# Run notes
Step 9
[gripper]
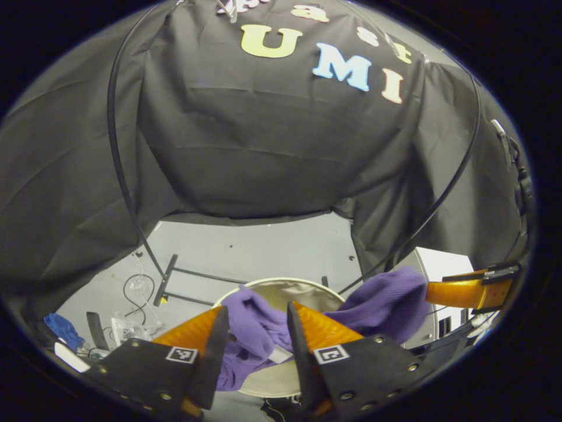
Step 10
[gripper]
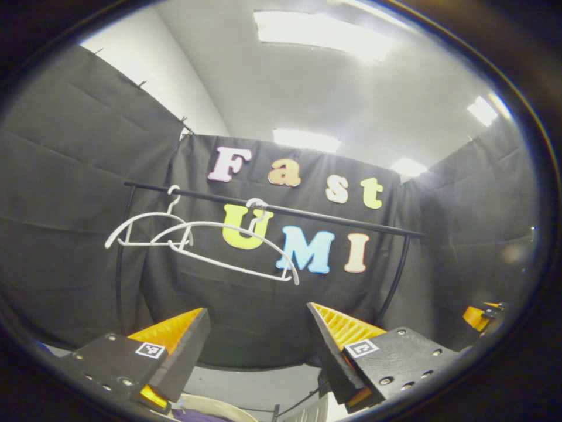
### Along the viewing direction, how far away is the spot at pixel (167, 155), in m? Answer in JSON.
{"result_m": 1.347}

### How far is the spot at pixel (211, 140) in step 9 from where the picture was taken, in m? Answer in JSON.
{"result_m": 0.849}

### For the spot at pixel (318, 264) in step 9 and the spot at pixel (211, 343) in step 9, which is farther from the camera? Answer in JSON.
{"result": "spot at pixel (318, 264) in step 9"}

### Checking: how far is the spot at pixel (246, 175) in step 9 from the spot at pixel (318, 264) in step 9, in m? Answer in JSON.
{"result_m": 0.713}

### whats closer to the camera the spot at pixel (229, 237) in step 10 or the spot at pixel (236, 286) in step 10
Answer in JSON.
{"result": "spot at pixel (236, 286) in step 10"}

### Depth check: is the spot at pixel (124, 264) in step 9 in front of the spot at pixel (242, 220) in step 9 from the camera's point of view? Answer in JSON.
{"result": true}

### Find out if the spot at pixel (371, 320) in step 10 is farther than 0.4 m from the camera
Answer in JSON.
{"result": true}

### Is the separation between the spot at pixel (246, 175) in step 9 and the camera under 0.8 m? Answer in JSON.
{"result": false}

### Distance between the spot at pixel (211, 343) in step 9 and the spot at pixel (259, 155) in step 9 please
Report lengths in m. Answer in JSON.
{"result_m": 0.963}

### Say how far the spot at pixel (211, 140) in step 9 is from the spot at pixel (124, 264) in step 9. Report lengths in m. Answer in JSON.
{"result_m": 0.920}

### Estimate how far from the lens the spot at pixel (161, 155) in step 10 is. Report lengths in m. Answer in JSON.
{"result_m": 1.275}

